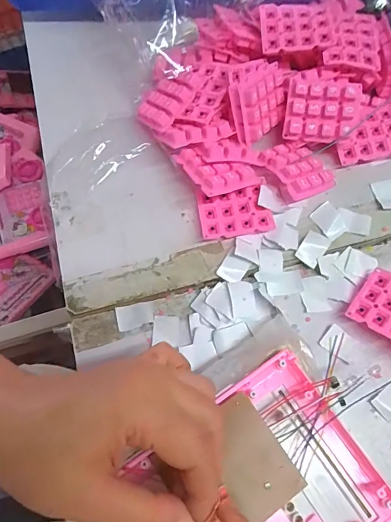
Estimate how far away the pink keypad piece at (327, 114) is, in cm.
33.7
